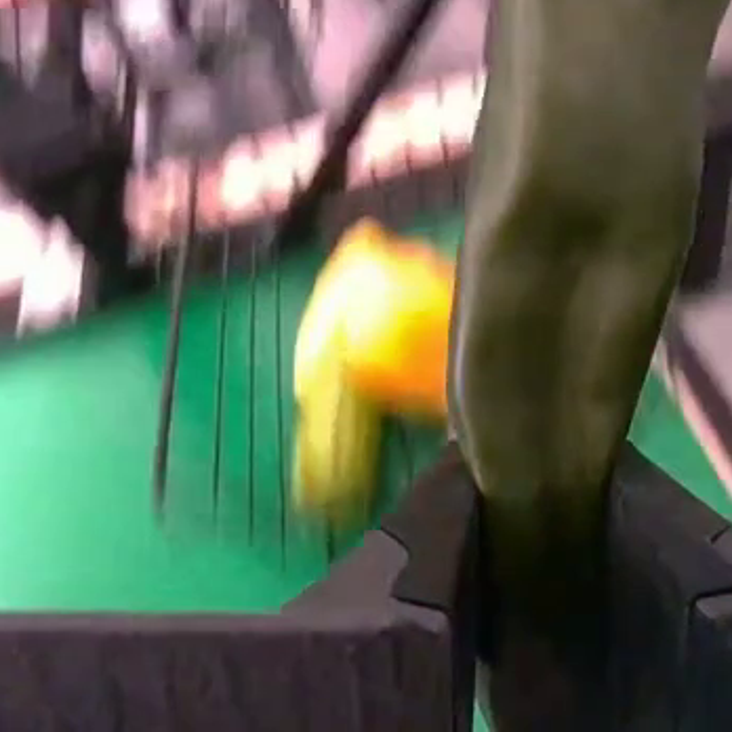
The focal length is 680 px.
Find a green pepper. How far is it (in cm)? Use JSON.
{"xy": [587, 135], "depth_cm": 7.5}
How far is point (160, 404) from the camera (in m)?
0.467
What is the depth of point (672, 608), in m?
0.065
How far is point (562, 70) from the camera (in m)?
0.074
